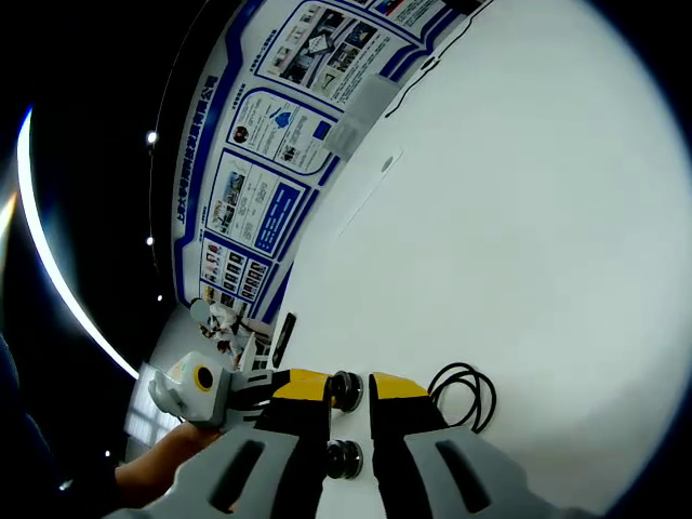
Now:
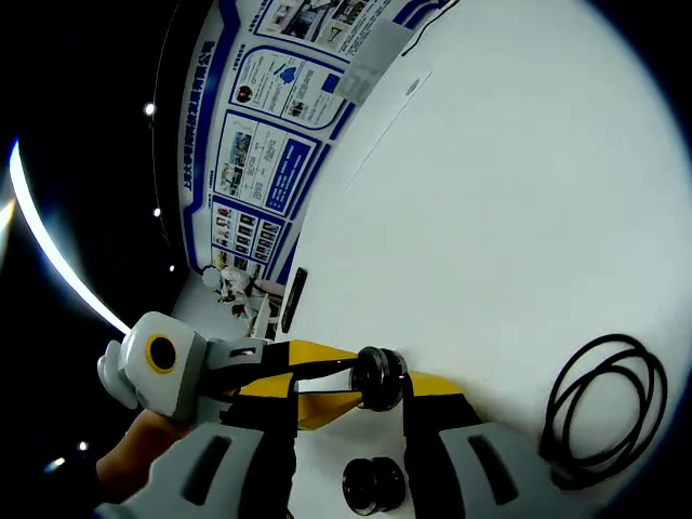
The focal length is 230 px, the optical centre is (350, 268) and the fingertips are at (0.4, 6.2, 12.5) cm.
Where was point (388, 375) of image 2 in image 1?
[350, 388]
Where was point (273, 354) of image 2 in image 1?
[279, 378]
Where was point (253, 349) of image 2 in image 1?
[265, 376]
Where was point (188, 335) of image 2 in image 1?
[219, 366]
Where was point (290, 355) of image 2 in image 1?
[290, 379]
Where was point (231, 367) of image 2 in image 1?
[250, 388]
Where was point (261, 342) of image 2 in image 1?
[269, 371]
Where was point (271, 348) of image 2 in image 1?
[278, 375]
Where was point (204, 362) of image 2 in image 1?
[229, 386]
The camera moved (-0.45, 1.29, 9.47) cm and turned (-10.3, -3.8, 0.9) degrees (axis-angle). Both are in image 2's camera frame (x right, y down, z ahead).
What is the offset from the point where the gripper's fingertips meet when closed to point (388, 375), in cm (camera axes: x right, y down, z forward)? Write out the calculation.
Match in image 1: (350, 388)
Lens distortion: too large to triangulate
Estimated depth ≈ 12.0 cm
Right of the camera ≈ 2.2 cm
Down from the camera ≈ 6.1 cm
Offset = (right, down, depth) − fingertips = (2.2, 6.1, 12.0) − (0.4, 6.2, 12.5) = (1.8, -0.1, -0.5) cm
Between the fingers? yes
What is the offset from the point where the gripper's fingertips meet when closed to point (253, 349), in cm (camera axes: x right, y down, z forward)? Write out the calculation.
Match in image 1: (265, 376)
Lens distortion: too large to triangulate
Estimated depth ≈ 15.8 cm
Right of the camera ≈ -7.5 cm
Down from the camera ≈ 6.3 cm
Offset = (right, down, depth) − fingertips = (-7.5, 6.3, 15.8) − (0.4, 6.2, 12.5) = (-7.9, 0.1, 3.3) cm
Between the fingers? no
